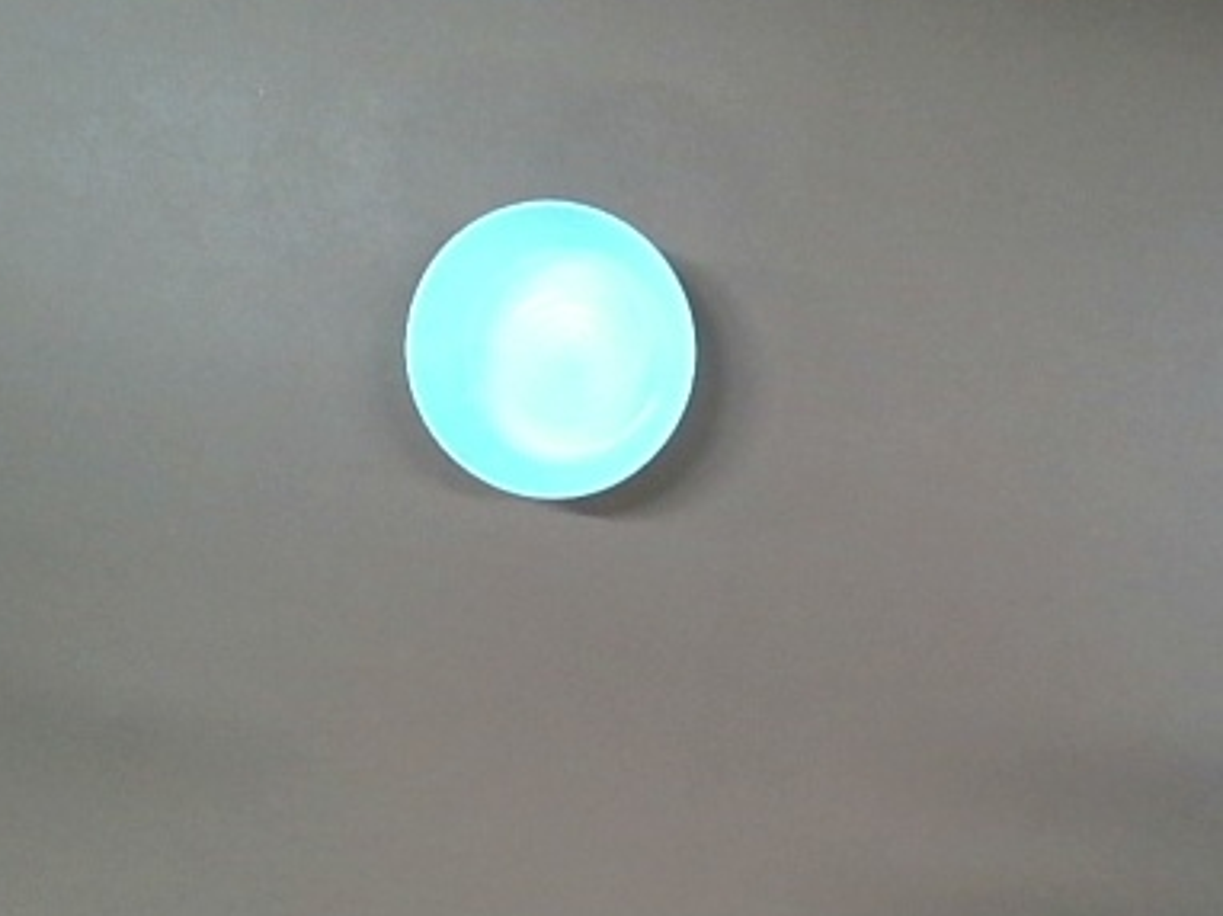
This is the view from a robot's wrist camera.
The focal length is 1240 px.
Planning a pinch grasp: is the blue bowl at (549, 331) narrower than the 0.3 m finger gap? Answer in JSON. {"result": true}
